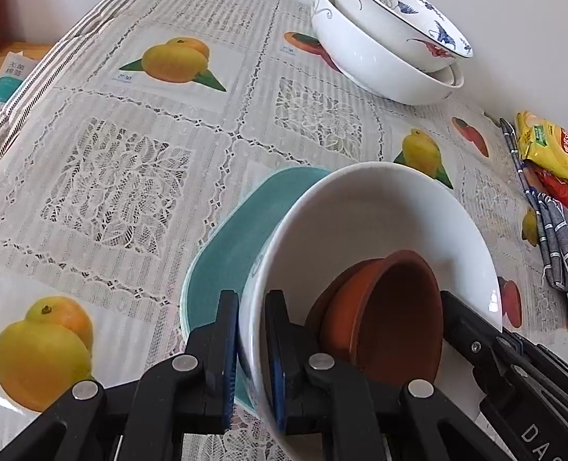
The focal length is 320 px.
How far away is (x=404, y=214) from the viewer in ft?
0.464

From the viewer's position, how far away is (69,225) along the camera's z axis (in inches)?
6.02

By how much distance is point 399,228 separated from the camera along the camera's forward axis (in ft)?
0.474

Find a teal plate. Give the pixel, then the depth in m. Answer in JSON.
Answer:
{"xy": [235, 231], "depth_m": 0.153}

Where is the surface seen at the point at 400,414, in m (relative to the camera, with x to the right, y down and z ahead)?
(0.030, 0.046, 0.068)

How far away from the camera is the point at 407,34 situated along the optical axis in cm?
23.9

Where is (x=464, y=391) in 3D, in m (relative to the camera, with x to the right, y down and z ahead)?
(0.084, 0.073, 0.118)

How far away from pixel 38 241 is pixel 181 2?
291 millimetres

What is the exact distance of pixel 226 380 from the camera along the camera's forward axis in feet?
0.246

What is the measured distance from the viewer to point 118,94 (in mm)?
198

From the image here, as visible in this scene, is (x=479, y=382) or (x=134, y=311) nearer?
(x=479, y=382)

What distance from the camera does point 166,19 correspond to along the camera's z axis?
25.2 cm

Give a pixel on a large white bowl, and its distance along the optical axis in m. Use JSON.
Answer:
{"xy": [382, 63], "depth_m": 0.255}

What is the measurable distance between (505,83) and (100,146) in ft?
2.014

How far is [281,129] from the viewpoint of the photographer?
0.796 feet

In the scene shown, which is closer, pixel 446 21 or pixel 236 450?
pixel 236 450

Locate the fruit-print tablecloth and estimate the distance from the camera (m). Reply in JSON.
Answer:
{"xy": [130, 168], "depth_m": 0.181}

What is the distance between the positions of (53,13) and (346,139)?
521mm

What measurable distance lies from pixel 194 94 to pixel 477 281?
0.738 feet

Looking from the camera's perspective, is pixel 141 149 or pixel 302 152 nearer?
pixel 141 149
